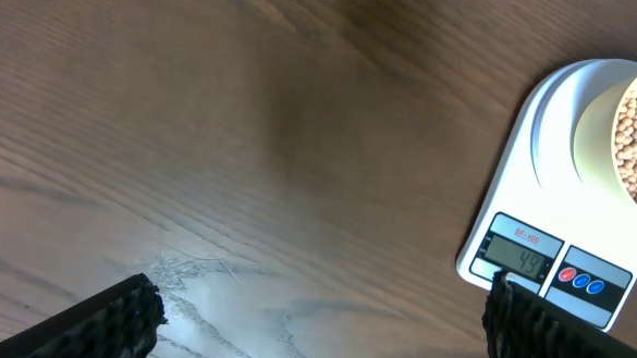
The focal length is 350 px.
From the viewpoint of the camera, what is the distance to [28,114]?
0.827 feet

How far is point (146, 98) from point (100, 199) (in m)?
0.081

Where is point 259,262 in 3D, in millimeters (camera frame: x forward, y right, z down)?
(272, -45, 64)

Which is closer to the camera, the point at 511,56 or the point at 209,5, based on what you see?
the point at 209,5

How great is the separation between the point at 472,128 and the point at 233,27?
0.690 feet

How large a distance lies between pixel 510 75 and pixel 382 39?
0.386 feet

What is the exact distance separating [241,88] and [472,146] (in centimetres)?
19.5

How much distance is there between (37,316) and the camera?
9.92 inches

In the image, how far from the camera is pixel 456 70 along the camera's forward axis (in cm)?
29.5

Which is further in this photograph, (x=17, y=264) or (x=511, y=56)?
(x=511, y=56)

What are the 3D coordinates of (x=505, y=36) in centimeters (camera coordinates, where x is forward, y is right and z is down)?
(30.1, 16.3, -12.4)

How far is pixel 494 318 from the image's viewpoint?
9.7 centimetres

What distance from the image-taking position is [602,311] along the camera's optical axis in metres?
0.292

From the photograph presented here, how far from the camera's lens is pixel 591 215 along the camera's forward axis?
28.5cm

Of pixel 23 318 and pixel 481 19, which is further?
pixel 481 19

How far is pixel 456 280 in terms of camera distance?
0.293m

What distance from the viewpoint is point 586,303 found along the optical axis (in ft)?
0.951

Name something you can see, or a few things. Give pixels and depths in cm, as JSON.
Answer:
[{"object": "display", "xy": [517, 250], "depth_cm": 28.0}, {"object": "bench", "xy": [194, 144], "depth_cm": 26.7}]
